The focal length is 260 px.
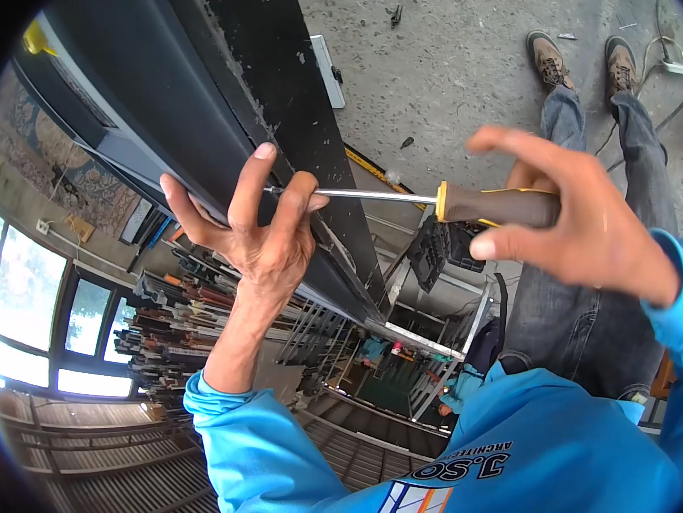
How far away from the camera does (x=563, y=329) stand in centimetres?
27.0

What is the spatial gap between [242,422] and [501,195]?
334mm

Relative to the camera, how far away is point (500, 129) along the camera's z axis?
12.1 centimetres

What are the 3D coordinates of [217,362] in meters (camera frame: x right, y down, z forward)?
(-0.149, 0.125, 0.268)

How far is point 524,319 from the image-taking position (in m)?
0.33

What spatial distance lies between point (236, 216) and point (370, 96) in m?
1.05

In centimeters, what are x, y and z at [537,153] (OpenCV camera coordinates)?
(10.5, -5.6, 10.4)

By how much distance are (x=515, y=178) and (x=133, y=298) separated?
281.4cm

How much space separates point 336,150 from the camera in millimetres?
255

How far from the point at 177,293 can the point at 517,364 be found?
2.51 metres

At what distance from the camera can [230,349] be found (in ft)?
0.86

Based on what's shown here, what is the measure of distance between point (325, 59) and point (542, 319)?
41.97 inches

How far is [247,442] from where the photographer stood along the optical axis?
222 mm

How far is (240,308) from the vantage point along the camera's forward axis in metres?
0.25

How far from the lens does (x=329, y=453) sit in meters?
3.64

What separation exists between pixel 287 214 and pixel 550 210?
0.17 meters

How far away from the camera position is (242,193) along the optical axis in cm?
14.2

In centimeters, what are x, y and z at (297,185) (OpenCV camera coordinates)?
(-3.1, -4.8, 17.4)
